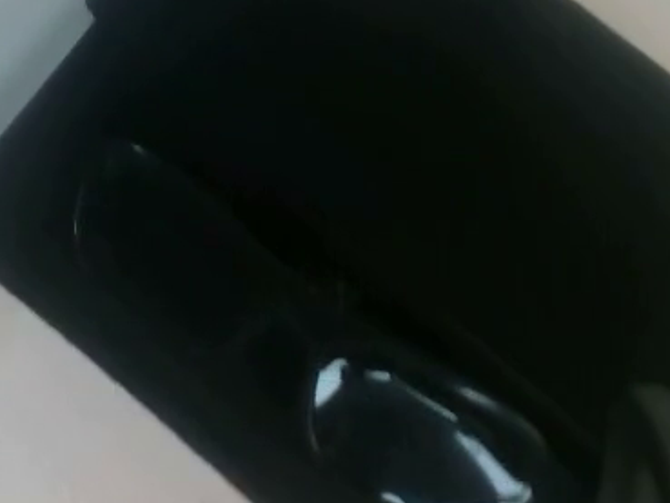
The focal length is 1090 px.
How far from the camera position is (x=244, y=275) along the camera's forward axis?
0.25 meters

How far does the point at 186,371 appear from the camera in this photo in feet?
0.82

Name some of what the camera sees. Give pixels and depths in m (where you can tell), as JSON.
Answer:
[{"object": "glasses", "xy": [313, 360]}, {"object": "case", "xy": [458, 122], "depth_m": 0.234}]

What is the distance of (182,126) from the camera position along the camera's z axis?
249mm

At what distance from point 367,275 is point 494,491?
0.05 metres

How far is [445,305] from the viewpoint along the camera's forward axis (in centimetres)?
24.0

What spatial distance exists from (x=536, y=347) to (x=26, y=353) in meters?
0.14

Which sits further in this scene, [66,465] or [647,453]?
[66,465]

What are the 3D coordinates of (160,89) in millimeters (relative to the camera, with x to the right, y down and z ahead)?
(-40, -37, 249)

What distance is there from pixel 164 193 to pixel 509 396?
90 mm

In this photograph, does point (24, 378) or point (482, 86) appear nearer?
point (482, 86)

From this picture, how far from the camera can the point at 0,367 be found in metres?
0.29

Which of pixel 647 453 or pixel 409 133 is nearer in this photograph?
pixel 647 453

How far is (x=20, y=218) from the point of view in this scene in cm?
25.6

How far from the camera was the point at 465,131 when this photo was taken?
234 millimetres

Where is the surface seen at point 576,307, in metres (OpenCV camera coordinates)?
(0.050, 0.012, 0.233)

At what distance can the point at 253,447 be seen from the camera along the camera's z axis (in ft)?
0.81

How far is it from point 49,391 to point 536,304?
0.431 ft
